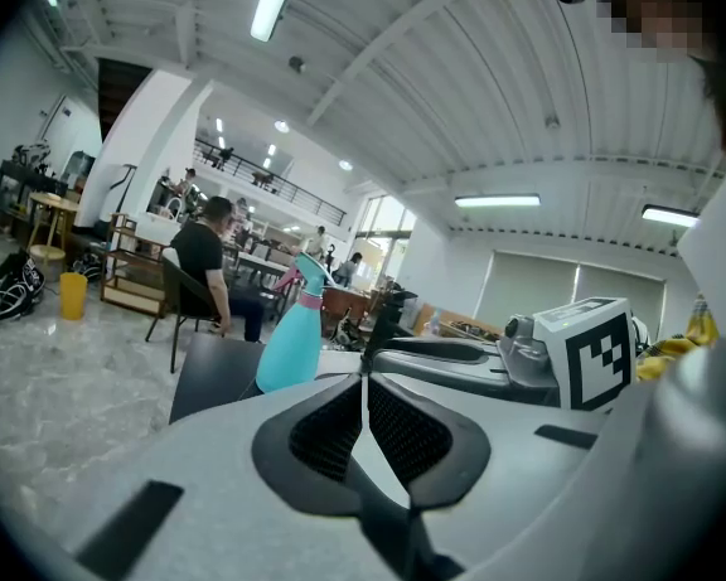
Operator: Which of the bottle at [289, 340] and the spot at [382, 266] is at the greater distance from the camera?
Robot: The spot at [382, 266].
Operator: farther from camera: the spot at [512, 246] than the spot at [453, 311]? True or false?
Robot: False.
Operator: Tell me the distance from the camera to the spot at [506, 231]. Report lengths in feet. A rough figure will do.
Robot: Roughly 11 feet.
Operator: Is it the spot at [359, 161] or the spot at [386, 242] that's closer to the camera?
Robot: It's the spot at [359, 161].
Operator: The bottle at [289, 340] and the spot at [453, 311]: distance (feet)? A rough figure will do.
Robot: Close to 14 feet.
Operator: How far back from the lens is the spot at [439, 164] (feet)? A rough figure will do.
Robot: 8 feet, roughly.
